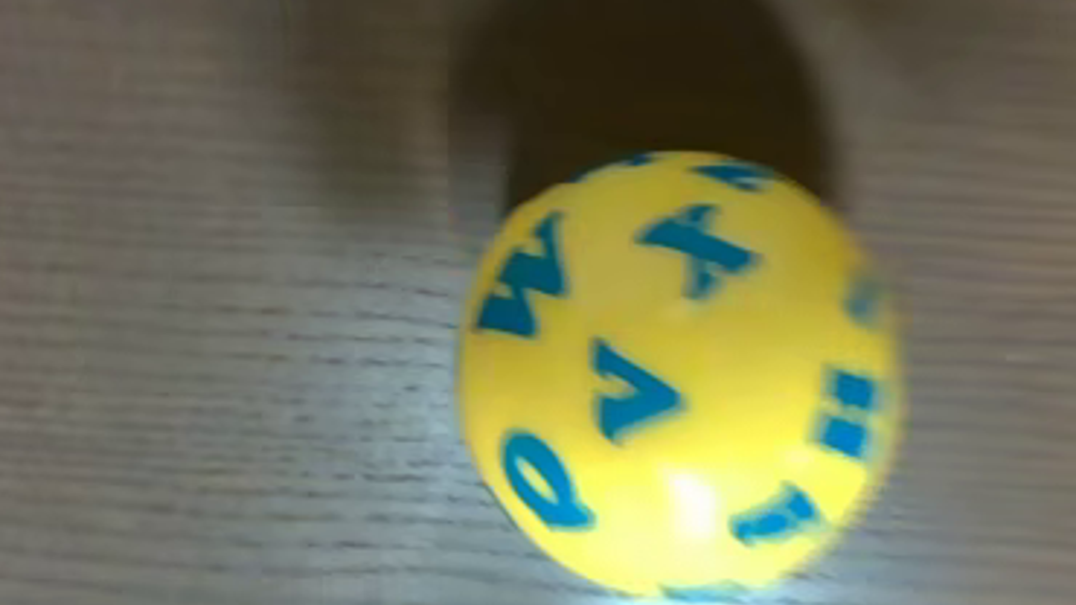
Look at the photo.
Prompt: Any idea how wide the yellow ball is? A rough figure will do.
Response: 6 centimeters

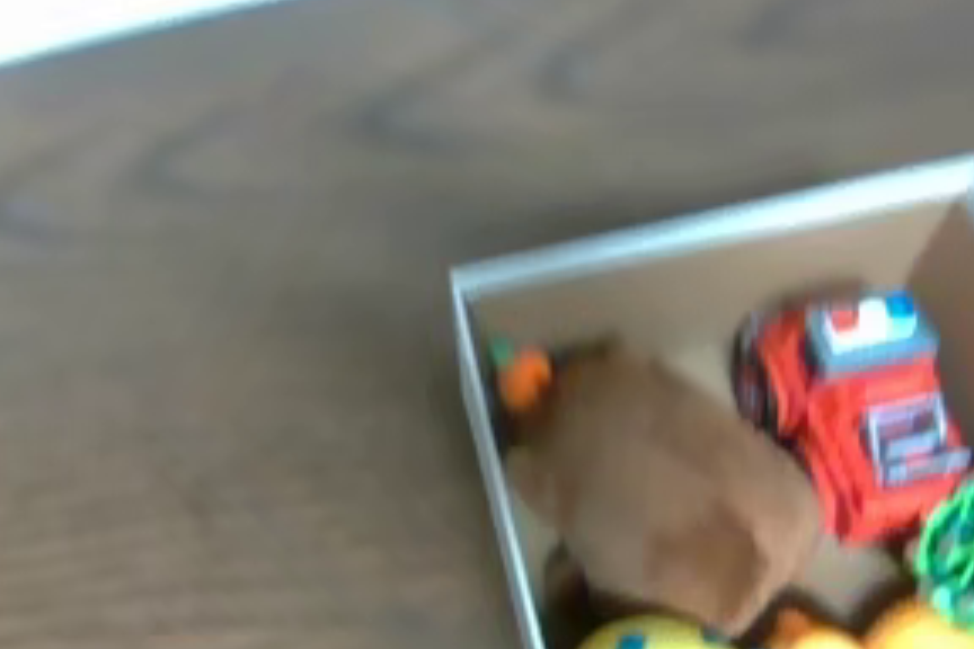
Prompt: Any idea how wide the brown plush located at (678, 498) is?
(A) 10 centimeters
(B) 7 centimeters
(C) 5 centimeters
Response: A

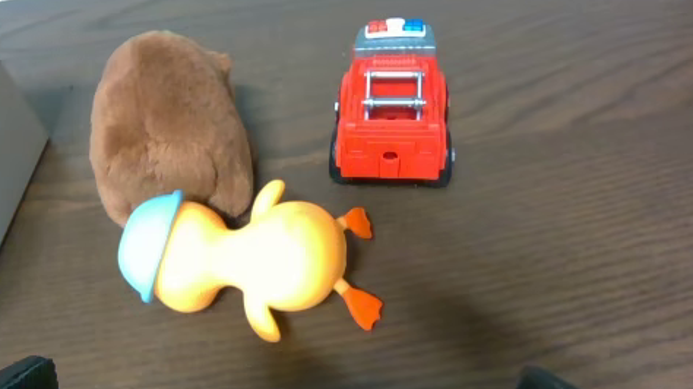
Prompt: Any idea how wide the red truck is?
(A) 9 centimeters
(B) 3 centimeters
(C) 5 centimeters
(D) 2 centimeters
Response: C

